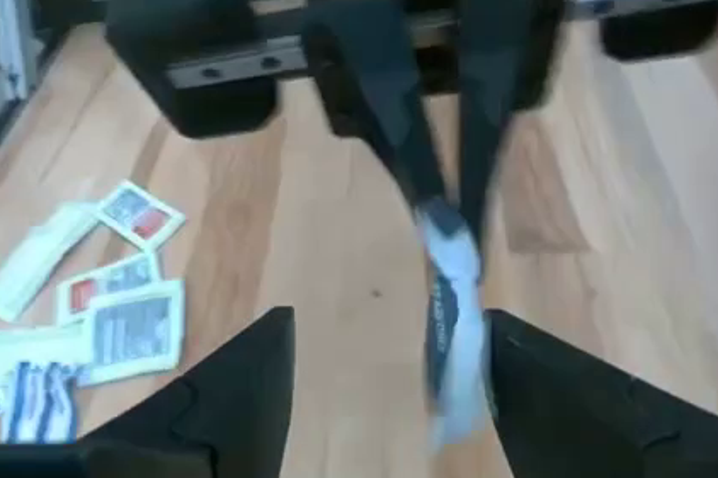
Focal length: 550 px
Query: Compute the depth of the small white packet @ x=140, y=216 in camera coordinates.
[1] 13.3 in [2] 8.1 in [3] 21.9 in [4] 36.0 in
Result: [1]
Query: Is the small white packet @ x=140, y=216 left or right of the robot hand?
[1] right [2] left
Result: [2]
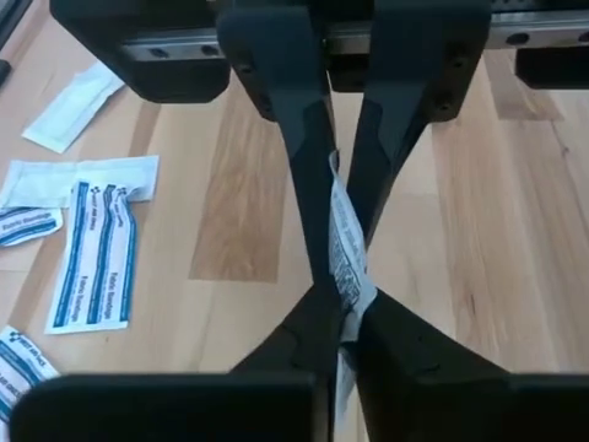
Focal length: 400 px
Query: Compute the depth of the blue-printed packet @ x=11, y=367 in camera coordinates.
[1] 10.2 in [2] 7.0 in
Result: [2]
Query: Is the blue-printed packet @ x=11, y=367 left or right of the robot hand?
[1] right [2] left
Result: [2]
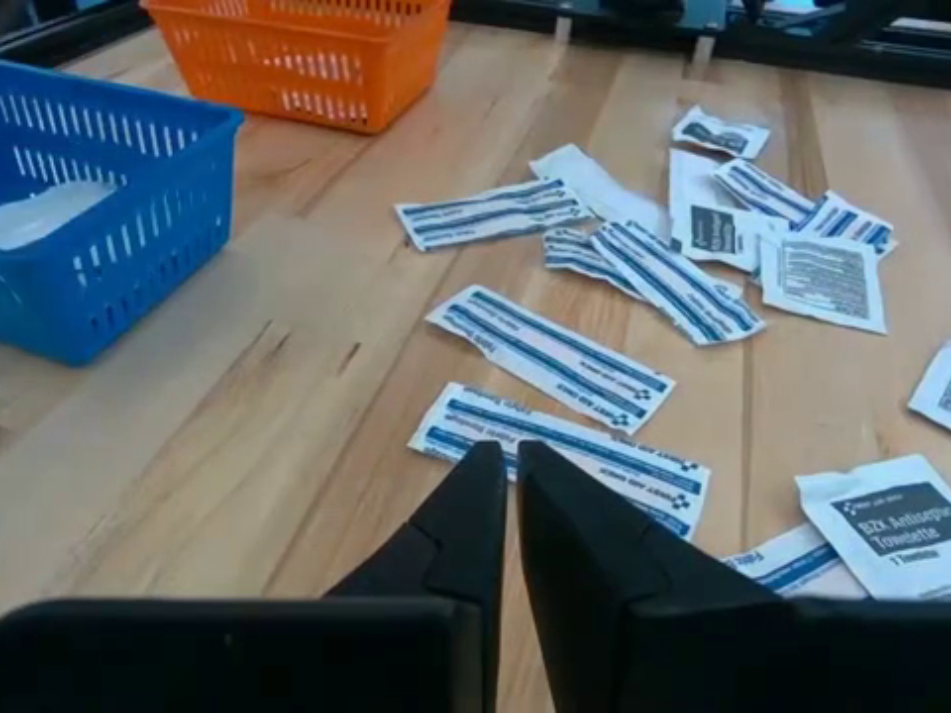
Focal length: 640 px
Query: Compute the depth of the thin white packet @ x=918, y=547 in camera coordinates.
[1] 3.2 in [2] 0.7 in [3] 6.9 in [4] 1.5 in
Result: [3]
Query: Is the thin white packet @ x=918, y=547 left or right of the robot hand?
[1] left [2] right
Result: [2]
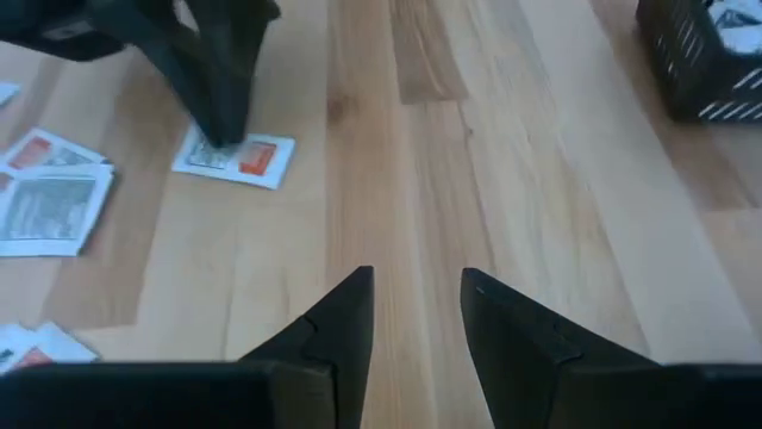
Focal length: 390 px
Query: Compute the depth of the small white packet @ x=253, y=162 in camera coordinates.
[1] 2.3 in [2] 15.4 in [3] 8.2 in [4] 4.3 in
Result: [3]
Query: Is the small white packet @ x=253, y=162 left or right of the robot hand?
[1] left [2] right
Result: [1]
